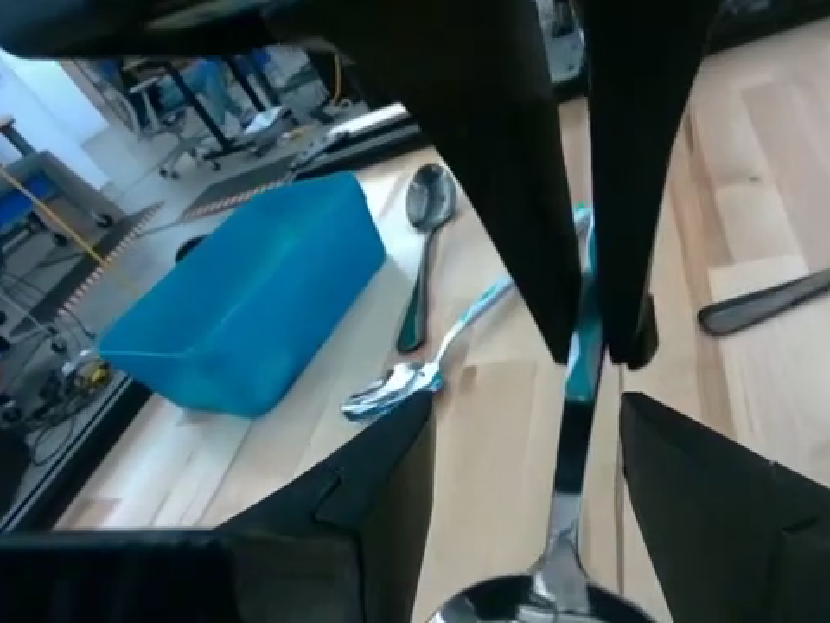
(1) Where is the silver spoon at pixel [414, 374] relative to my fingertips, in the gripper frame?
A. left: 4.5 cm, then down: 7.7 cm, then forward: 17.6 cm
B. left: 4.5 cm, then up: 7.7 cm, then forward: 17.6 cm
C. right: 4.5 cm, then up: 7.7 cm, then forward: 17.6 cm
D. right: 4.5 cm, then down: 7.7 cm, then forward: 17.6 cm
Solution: A
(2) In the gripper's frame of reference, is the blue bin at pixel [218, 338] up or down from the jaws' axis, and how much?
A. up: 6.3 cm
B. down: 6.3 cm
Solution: B
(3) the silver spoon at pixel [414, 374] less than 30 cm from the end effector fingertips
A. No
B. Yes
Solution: B
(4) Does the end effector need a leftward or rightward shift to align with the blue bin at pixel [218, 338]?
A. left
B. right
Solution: A
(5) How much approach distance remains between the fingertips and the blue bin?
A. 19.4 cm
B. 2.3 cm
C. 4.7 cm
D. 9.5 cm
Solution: A
